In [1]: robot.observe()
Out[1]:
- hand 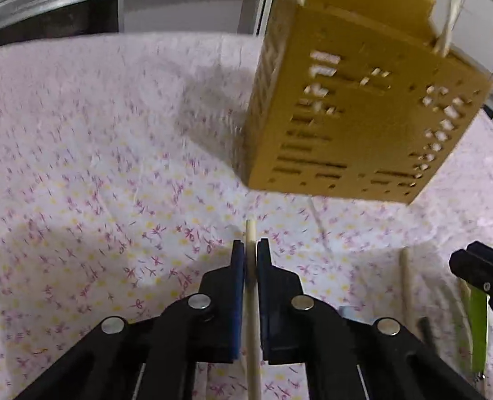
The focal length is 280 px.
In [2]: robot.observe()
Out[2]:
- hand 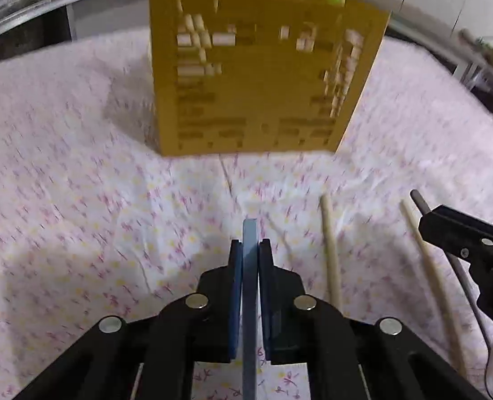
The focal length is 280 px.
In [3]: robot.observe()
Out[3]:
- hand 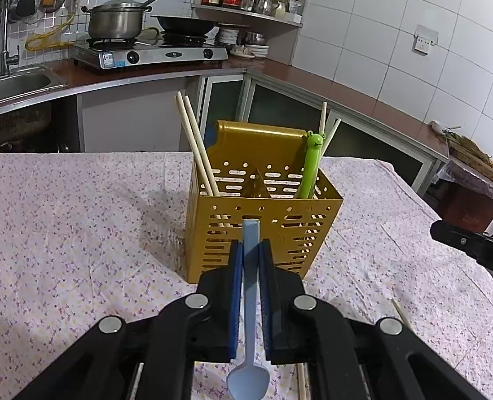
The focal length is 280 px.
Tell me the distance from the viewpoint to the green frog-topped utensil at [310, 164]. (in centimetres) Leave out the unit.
31.8

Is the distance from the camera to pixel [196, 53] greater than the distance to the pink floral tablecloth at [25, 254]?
yes

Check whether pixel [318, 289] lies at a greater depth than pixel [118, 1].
no

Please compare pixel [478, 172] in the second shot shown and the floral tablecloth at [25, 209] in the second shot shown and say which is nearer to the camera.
floral tablecloth at [25, 209] in the second shot shown

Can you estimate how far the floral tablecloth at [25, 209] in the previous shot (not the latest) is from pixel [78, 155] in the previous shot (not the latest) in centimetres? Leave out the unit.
6.4

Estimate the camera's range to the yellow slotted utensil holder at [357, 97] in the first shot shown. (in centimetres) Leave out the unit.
13.7

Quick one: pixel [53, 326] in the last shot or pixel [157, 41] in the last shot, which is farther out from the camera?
pixel [157, 41] in the last shot

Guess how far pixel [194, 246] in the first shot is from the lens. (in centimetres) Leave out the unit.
16.1

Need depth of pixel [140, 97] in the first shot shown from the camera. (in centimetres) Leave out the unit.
23.2

